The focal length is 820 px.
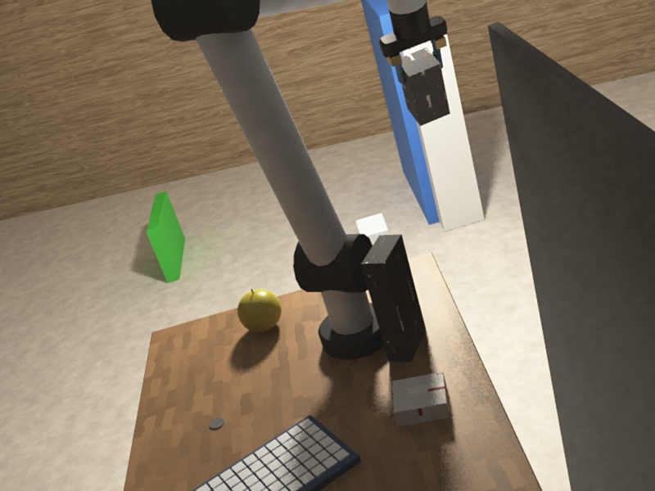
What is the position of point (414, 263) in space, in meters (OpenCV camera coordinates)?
(0.163, 0.034, 1.541)

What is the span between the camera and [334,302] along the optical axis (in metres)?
1.304

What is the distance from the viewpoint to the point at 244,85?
3.487 feet

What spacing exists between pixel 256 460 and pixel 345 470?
133mm

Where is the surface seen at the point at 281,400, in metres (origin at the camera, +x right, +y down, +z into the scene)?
(-0.072, 0.242, 1.283)

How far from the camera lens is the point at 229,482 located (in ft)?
3.691

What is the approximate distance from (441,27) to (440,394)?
754 mm

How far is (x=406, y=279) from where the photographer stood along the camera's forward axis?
1.273m

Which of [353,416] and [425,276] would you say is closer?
[353,416]

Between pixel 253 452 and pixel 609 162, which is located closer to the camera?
pixel 609 162

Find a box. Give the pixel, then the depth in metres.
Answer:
(424, 87), 1.621 metres

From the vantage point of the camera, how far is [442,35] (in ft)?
5.232

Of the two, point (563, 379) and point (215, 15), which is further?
point (563, 379)

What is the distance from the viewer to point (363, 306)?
4.331ft

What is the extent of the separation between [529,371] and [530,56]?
1.652 meters

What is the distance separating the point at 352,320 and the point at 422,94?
1.782 feet

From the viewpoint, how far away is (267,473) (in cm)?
112.1

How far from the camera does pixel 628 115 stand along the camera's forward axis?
36.27 inches
